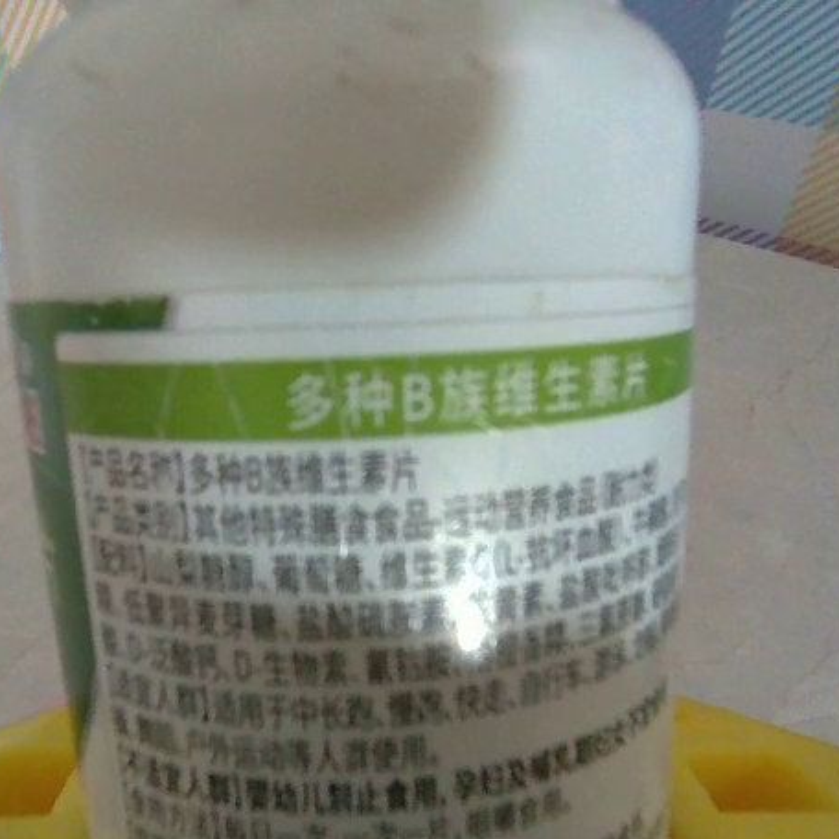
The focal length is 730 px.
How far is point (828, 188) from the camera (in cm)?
56.7
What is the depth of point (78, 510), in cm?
5.1
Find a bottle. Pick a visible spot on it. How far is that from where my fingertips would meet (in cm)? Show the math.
Where the fingertips would meet: at (387, 717), depth ≈ 9.3 cm
Bottle: at (348, 258), depth ≈ 4.5 cm
Forward = object depth - fingertip depth = 4.5 - 9.3 = -4.8 cm
Right of the fingertips ≈ -0.3 cm
Down from the fingertips ≈ -4.7 cm
Straight-line distance = √(forward² + right² + down²) = √((-4.8)² + (-0.3)² + (-4.7)²) = 6.7 cm
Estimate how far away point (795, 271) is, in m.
0.54
